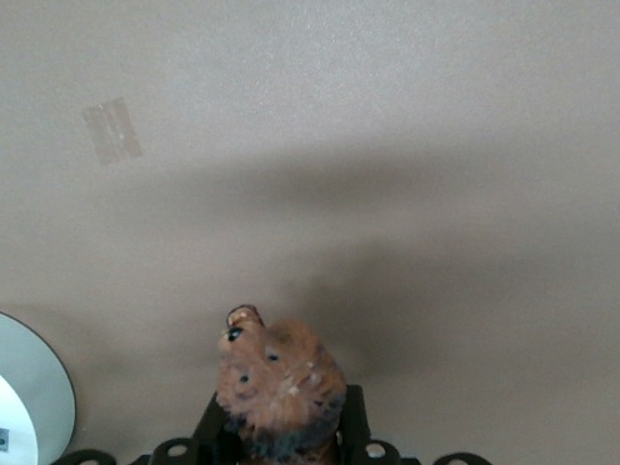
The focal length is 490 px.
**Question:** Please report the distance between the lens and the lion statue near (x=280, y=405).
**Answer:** around 0.120 m

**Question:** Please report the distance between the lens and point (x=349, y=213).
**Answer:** around 0.246 m

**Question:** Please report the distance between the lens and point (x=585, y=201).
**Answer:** around 0.239 m

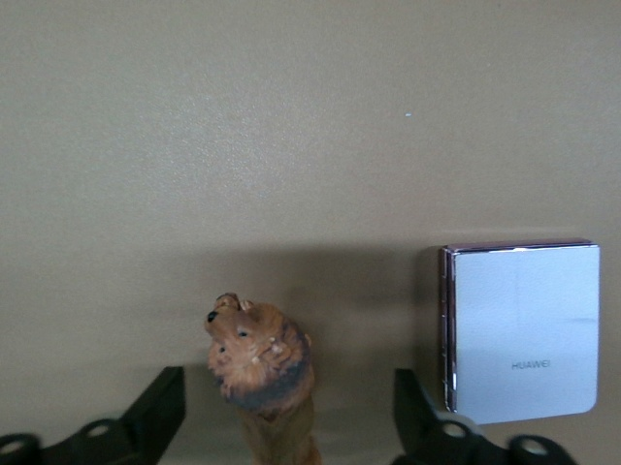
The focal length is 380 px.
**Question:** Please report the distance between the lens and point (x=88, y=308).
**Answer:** around 0.180 m

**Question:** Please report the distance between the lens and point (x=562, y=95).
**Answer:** around 0.185 m

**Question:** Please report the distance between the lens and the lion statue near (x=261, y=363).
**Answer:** around 0.121 m

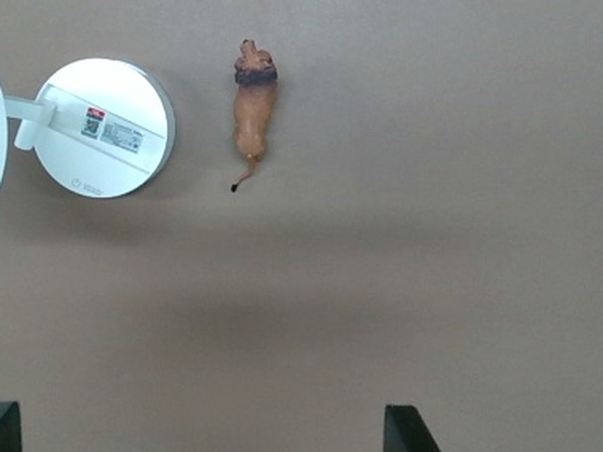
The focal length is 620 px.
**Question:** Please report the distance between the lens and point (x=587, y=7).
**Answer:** around 0.522 m

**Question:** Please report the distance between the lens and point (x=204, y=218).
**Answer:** around 0.551 m

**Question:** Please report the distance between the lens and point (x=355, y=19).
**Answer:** around 0.518 m

